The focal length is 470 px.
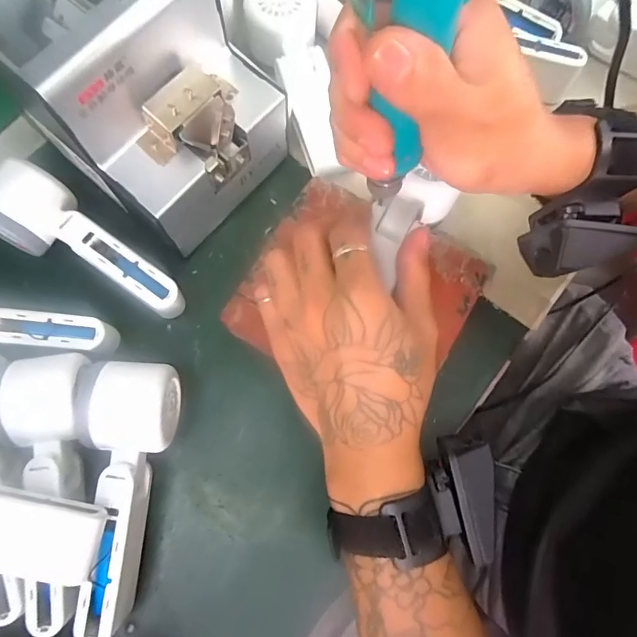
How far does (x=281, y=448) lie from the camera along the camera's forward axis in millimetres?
335

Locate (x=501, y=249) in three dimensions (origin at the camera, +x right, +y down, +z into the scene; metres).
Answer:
(0.143, -0.055, 0.375)

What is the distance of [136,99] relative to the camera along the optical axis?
291 mm

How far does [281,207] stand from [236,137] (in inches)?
2.99

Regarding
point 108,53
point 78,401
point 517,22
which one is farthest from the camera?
point 517,22

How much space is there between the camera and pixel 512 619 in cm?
38.8

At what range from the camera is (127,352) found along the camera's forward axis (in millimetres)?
346

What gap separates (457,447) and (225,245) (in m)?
0.22

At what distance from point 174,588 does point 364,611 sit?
134 mm

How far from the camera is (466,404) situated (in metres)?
0.34

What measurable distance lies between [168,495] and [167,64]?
28.5 cm

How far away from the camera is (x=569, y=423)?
44.1 cm

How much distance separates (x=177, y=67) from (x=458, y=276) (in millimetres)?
229

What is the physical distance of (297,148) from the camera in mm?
383

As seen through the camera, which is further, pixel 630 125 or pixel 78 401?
pixel 78 401

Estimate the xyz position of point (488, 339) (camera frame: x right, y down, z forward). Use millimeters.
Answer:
(126, 15, 357)

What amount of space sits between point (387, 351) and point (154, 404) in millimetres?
161

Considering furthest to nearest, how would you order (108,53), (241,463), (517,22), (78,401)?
(517,22)
(241,463)
(78,401)
(108,53)

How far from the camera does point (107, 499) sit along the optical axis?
284 mm

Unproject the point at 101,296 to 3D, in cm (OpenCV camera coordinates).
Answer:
(-16.6, -1.7, 35.1)

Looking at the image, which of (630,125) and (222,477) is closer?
(630,125)

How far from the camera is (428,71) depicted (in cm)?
17.2

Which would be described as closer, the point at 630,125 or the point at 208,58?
the point at 630,125
